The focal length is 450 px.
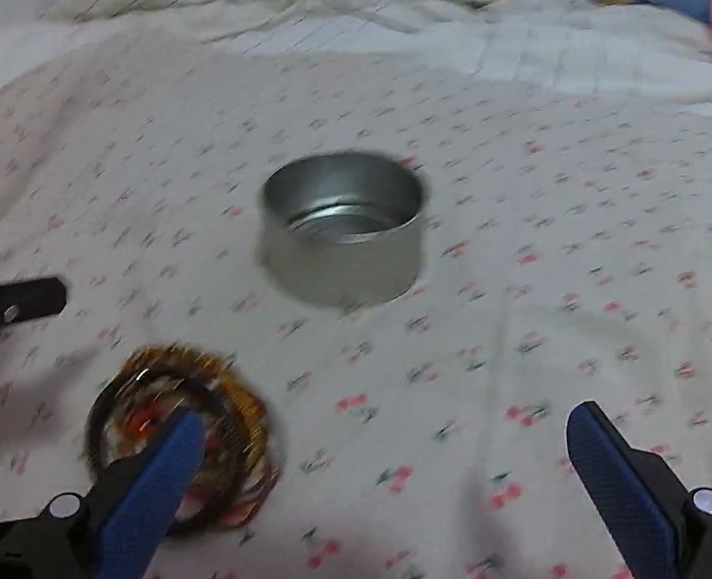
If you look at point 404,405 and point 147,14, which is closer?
point 404,405

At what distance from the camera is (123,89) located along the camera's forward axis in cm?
48.7

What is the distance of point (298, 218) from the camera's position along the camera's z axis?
298 millimetres

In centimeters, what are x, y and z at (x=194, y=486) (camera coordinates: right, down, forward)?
(-7.1, 8.5, 17.3)

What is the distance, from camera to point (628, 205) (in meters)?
0.300

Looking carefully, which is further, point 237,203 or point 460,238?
point 237,203

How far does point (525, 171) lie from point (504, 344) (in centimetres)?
18.3

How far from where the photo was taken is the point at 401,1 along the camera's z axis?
0.712 m

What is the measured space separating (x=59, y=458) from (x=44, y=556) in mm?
160

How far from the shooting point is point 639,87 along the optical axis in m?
0.485

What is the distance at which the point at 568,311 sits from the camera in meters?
0.227

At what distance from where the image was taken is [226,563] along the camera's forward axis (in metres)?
0.148

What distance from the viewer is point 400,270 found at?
0.247 meters

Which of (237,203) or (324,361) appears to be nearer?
(324,361)

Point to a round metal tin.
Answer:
(344, 235)

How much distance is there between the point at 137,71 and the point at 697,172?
2.254 ft

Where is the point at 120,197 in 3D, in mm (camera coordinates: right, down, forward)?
(-198, -75, 334)

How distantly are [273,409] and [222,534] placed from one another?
6.7cm
